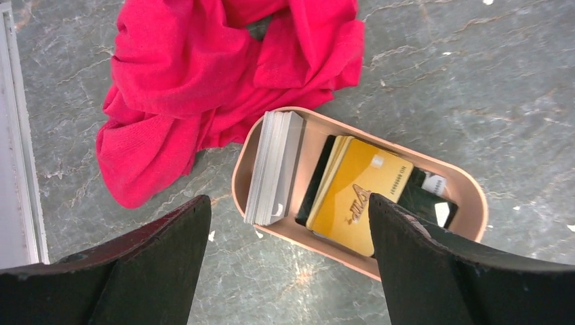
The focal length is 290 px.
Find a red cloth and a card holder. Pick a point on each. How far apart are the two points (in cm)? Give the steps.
Red cloth: at (200, 77), depth ≈ 19.7 cm
Card holder: at (464, 192), depth ≈ 23.2 cm
Gap across the image ≈ 21.5 cm
Depth gap = 23.2 - 19.7 = 3.5 cm
Distance = √(gap across the image² + depth gap²) = √(21.5² + 3.5²) = 21.8 cm
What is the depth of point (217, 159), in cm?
28.1
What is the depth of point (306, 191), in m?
0.264
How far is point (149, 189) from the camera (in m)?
0.257
